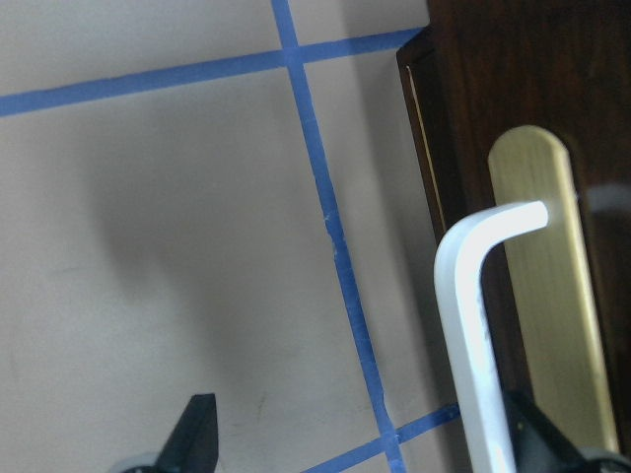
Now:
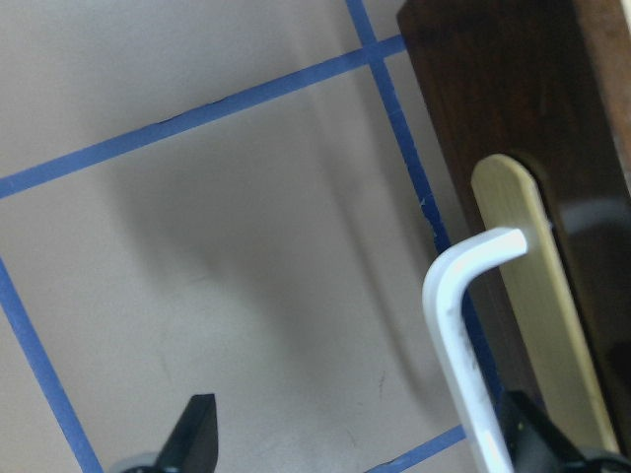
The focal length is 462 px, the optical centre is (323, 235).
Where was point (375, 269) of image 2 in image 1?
[268, 281]
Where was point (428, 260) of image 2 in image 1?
[327, 276]
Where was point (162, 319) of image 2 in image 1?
[16, 310]
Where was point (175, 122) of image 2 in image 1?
[62, 92]
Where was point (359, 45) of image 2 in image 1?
[278, 46]
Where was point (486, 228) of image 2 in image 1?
moved
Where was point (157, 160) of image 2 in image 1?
[35, 130]
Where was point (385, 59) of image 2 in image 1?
[305, 65]
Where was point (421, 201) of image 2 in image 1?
[325, 216]
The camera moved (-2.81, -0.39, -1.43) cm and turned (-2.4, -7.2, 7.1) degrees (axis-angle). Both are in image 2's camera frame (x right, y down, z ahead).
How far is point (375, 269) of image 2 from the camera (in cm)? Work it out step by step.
In image 1: (268, 281)
Lens distortion: small
With the camera's turn undone = (268, 281) rotated by (2.4, 7.2, -7.1) degrees = (331, 264)
Disparity in x = 331 - 375 = -44 px
Pixels from centre = 331 - 323 = 8 px
Depth = (focal length * move right - pixels from centre * move ahead) / disparity = (462 * (-2.81) - 8 * (-1.43)) / (-44) = (-1298.22 - (-11.44)) / (-44) = -1286.78 / (-44) = 29.2 cm
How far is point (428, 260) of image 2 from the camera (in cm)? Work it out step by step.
In image 1: (327, 276)
Lens distortion: small
With the camera's turn undone = (327, 276) rotated by (2.4, 7.2, -7.1) degrees = (389, 252)
Disparity in x = 389 - 428 = -39 px
Pixels from centre = 389 - 323 = 66 px
Depth = (focal length * move right - pixels from centre * move ahead) / disparity = (462 * (-2.81) - 66 * (-1.43)) / (-39) = (-1298.22 - (-94.38)) / (-39) = -1203.84 / (-39) = 30.9 cm
